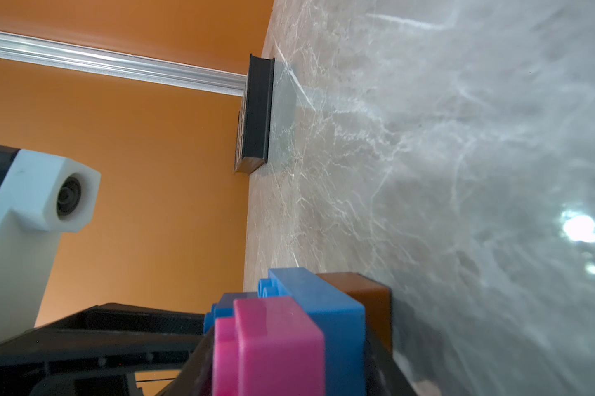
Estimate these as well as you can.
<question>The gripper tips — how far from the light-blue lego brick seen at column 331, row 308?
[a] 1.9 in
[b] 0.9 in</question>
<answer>b</answer>
